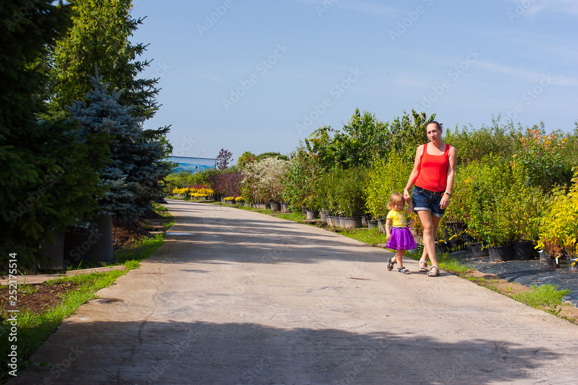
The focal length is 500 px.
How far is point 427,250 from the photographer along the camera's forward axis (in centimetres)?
718

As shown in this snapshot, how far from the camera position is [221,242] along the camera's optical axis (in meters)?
11.5

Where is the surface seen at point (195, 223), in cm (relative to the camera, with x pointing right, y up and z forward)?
(-336, -112, 1789)

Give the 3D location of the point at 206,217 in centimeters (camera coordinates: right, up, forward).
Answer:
(-364, -110, 2209)

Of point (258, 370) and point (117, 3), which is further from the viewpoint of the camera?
point (117, 3)

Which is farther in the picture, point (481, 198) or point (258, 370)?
point (481, 198)

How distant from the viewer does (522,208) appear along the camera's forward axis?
7938 mm

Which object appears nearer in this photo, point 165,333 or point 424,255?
point 165,333

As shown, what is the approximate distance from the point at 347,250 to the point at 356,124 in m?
11.8

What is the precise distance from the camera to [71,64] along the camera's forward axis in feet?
41.3

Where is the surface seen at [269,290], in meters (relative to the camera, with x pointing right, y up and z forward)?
(-0.23, -1.14, 5.79)

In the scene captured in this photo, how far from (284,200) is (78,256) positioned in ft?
72.4

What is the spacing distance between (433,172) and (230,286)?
3.21 metres

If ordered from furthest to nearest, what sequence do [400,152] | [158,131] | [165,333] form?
[400,152], [158,131], [165,333]

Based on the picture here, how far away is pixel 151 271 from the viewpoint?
22.4 ft

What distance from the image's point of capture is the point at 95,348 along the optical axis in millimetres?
3523

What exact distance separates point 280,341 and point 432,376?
1171 millimetres

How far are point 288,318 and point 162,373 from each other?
1625mm

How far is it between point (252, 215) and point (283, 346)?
22.3m

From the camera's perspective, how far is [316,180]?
2255 centimetres

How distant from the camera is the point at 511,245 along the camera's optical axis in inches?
319

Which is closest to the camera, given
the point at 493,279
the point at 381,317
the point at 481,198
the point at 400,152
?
the point at 381,317

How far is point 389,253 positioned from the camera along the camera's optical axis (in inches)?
392
